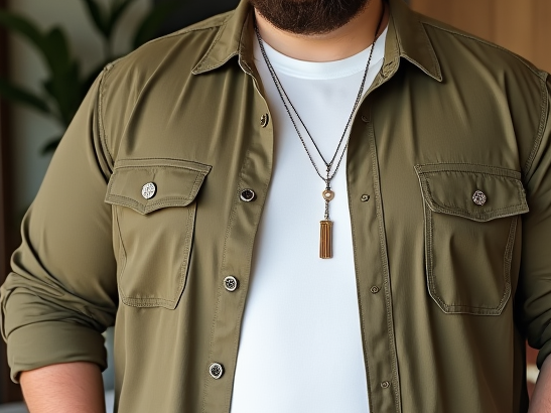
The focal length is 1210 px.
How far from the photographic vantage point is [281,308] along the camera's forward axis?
168 centimetres

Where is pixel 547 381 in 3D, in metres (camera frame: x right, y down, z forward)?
(0.41, 0.26, 1.82)

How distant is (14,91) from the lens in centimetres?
500

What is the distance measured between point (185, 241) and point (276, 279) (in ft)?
0.46

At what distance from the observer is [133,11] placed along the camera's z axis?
18.7ft

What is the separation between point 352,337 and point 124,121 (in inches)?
18.7

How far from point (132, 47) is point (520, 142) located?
3.76 meters

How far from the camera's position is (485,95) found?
180 cm

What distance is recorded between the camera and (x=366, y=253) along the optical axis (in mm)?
1672

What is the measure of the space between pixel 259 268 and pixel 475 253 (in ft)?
1.02

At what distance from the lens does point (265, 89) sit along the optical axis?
1812mm

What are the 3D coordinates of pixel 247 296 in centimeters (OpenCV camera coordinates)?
(-4, 13, 169)

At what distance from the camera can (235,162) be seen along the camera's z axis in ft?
5.68

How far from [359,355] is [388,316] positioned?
0.07 metres

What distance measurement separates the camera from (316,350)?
1668 mm

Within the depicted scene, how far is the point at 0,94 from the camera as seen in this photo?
5189 millimetres

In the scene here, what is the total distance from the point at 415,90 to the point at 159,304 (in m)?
0.50

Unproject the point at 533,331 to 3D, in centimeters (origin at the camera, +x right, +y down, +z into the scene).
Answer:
(40, 20, 189)
